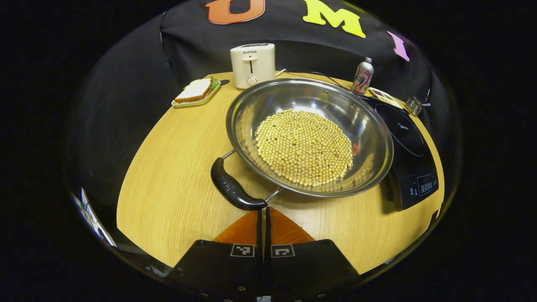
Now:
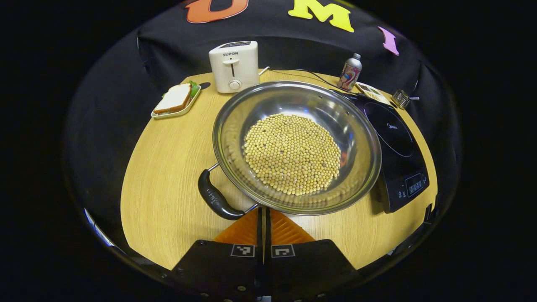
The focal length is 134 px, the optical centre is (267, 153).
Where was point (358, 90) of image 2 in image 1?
[371, 94]
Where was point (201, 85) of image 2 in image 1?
[221, 81]
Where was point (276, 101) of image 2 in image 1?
[290, 95]
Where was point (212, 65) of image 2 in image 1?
[233, 61]
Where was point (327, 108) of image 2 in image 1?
[336, 101]
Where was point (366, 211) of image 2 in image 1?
[377, 210]
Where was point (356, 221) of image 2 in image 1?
[365, 220]
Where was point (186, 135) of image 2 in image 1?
[201, 122]
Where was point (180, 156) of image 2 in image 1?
[193, 140]
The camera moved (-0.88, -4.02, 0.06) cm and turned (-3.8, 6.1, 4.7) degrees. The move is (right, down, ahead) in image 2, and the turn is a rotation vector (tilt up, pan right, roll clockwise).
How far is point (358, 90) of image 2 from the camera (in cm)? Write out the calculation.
In image 1: (371, 94)
Lens distortion: too large to triangulate
Estimated depth ≈ 40.2 cm
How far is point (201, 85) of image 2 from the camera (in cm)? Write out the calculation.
In image 1: (221, 81)
Lens distortion: too large to triangulate
Estimated depth ≈ 35.4 cm
